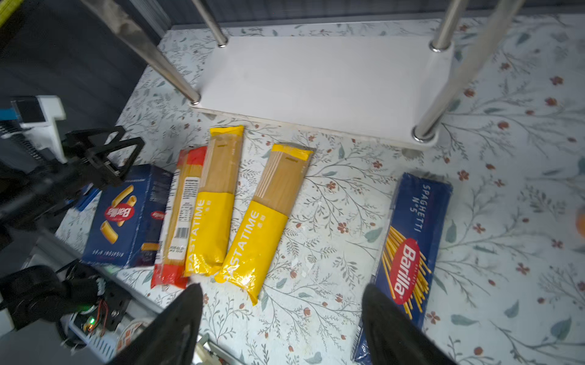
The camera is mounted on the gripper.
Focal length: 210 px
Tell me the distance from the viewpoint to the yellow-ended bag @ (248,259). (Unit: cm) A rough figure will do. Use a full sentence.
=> The yellow-ended bag @ (248,259) sits 36 centimeters from the camera.
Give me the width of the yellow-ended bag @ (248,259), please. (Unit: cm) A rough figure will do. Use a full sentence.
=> To fit around the yellow-ended bag @ (248,259), the fingers should spread 8 centimeters.
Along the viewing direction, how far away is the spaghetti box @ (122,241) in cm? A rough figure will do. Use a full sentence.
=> The spaghetti box @ (122,241) lies at roughly 41 centimeters from the camera.
